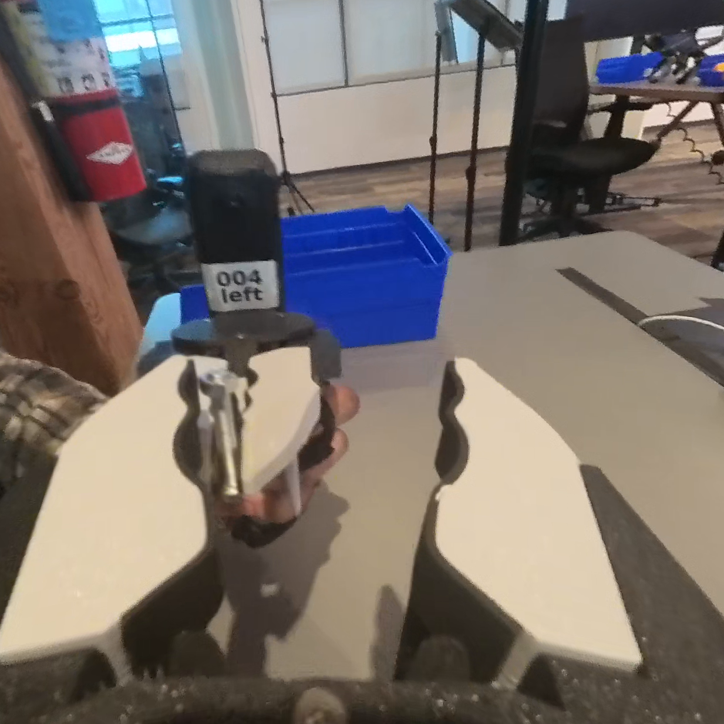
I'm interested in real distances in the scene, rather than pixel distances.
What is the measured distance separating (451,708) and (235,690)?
0.076 ft

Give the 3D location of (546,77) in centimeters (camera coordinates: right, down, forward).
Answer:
(86.7, -135.8, 247.5)

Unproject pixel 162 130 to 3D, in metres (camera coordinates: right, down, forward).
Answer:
(-1.409, -1.595, 3.307)

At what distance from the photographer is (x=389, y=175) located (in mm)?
4702

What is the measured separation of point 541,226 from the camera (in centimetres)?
280.8

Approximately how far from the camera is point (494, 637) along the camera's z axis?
0.208 ft

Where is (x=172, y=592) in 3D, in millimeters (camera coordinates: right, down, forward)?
(-27, 32, 62)

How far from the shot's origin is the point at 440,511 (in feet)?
0.258

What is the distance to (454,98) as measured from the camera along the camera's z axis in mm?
4900

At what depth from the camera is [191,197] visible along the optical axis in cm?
22.5

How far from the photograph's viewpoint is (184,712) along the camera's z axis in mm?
45

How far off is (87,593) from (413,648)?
25.1 centimetres

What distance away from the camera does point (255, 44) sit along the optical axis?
422.1 cm

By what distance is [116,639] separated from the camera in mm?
56
